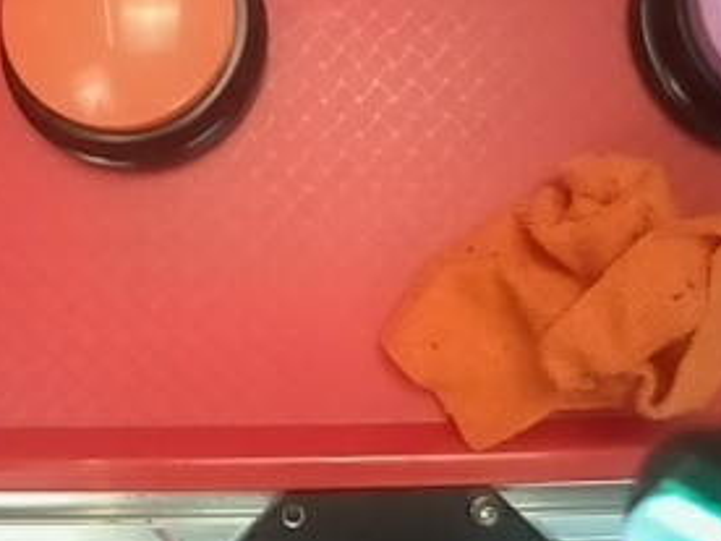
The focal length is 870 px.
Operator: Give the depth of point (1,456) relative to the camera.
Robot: Approximately 26.3 centimeters.
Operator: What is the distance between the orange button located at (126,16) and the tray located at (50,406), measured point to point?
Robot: They're about 12.5 centimeters apart.
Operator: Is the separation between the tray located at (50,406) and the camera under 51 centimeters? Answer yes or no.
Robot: yes
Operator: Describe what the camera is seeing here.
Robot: The camera looks down on a red textured surface with a raised edge, like a tray. A round, glossy button with a black rim is at the upper left, part of a purple one shows at the upper right, and a crumpled cloth lies on the right. Below the red edge are a metal strip and a dark piece with two screws or holes.
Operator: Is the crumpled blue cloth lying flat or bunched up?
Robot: The cloth is bunched up, but it is orange rather than blue.
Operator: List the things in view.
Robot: Red tray, orange button, part of a purple button, orange cloth, metal strip, dark bracket-like piece
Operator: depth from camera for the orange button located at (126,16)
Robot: Maybe 25.3 centimeters.
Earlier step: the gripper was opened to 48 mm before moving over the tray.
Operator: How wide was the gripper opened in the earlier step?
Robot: The gripper was opened to 48 mm.
